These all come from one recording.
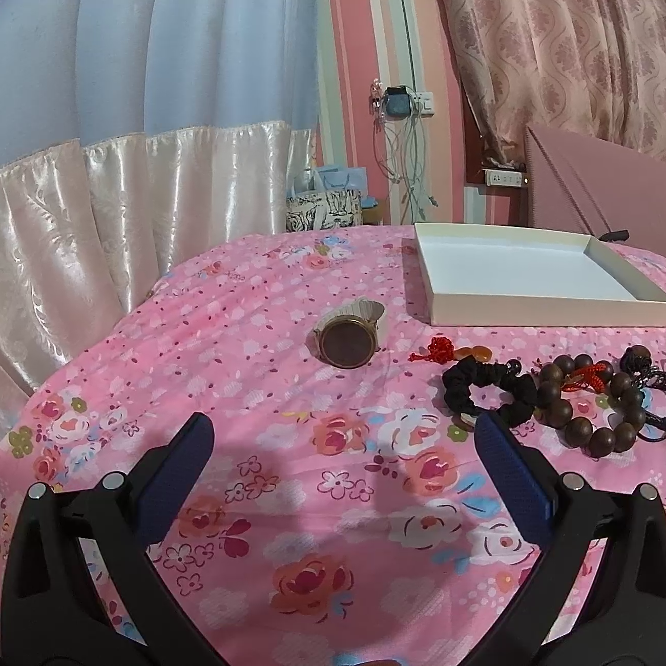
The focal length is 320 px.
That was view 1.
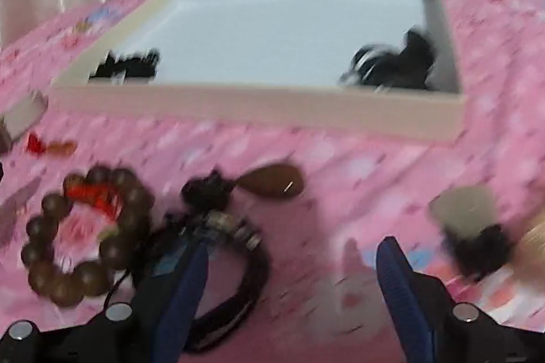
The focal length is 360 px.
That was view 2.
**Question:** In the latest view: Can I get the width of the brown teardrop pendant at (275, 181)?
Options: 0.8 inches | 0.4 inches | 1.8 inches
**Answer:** 0.8 inches

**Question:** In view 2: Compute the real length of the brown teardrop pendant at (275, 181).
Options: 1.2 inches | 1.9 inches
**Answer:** 1.2 inches

